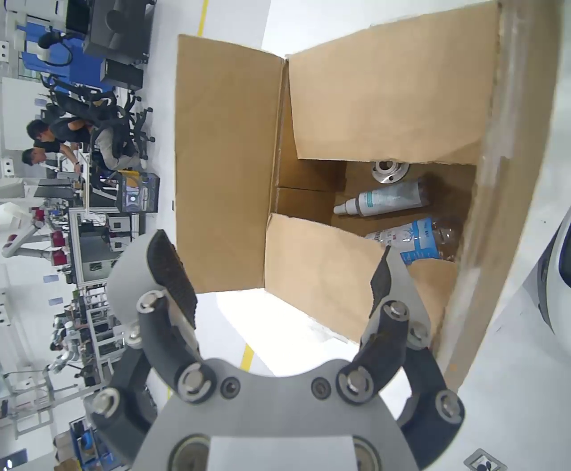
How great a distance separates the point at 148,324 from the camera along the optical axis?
0.07 meters

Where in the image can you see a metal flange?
(390, 170)

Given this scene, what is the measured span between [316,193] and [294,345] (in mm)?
372

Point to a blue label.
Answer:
(419, 240)

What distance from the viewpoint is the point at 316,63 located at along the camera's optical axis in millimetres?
223

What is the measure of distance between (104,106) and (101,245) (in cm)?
189.7

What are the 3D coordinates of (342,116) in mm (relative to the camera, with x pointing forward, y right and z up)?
(210, 64, 121)

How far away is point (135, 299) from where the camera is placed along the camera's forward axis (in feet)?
0.26

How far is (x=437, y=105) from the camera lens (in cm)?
15.5

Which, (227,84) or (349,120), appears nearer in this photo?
(349,120)

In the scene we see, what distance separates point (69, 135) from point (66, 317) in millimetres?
4182

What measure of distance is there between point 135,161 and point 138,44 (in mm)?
1462

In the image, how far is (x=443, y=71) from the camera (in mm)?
149

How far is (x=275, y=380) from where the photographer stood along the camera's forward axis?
6.0 cm

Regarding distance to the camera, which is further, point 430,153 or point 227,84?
point 227,84

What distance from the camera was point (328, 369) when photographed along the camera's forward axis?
6.2cm

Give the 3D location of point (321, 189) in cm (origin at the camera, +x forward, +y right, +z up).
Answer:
(33.6, 6.8, 7.5)

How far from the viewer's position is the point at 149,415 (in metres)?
0.07

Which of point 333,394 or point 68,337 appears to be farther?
point 68,337

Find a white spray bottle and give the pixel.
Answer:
(378, 201)
